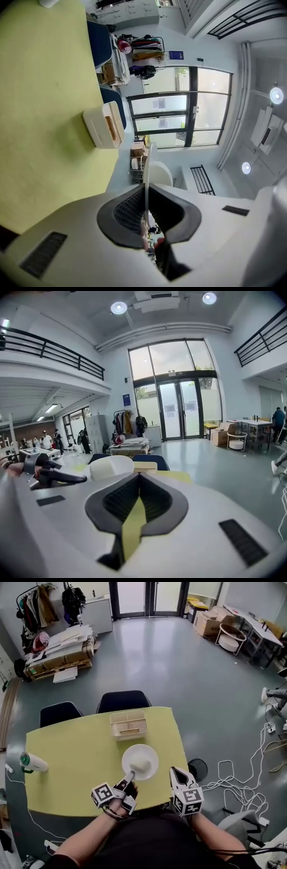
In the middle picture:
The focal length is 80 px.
Operator: Report the point-to-point distance between the surface at (172, 459) and the surface at (102, 440). Give it in m. Roughly is fine. Just the number.
Robot: 2.9
Operator: Report the point-to-point distance between the surface at (172, 397) and the surface at (211, 455). Give it in m. Roughly is fine. Just the number.
Robot: 2.5
Operator: Report the point-to-point distance between the surface at (195, 398) and the surface at (130, 423). Give it in m. Roughly is fine. Just the number.
Robot: 2.7
Operator: Of the two, the surface at (172, 459) and the surface at (195, 398), which one is farther back?
Robot: surface at (195, 398)
Operator: Work out how far the surface at (172, 397) is from the camera's viewpoint. Give it in m. Roughly is fine. Just the number.
Robot: 3.1
Operator: What's the camera depth reading for the surface at (102, 440)? Give it in m. Roughly is fine. Just the number.
Robot: 3.5
Operator: Estimate how far from the lens the surface at (211, 455) is. Give it in m. Roughly is fine. Just the number.
Robot: 1.9
